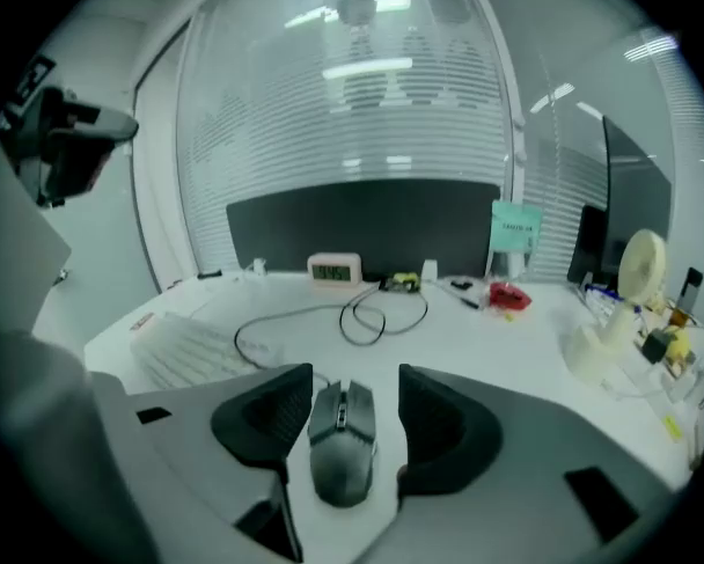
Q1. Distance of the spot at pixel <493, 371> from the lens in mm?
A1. Depth: 201 mm.

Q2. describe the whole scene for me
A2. A wrist or gripper camera looks through a fisheye lens at a white desk, with two dark-padded jaws on either side of a wired computer mouse. A pinkish digital clock, a cable and some small items sit toward the back, with a fan and clutter on the right. Behind the desk are a dark panel and glass partitions with blinds.

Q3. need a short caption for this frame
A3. Gripper reaching for a computer mouse

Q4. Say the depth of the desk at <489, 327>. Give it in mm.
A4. 280 mm from the camera.

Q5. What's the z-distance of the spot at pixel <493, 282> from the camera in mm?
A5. It's 399 mm away.

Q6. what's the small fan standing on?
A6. The fan is standing on the right side of the white desk.

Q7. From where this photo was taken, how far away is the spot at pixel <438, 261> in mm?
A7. Around 434 mm.

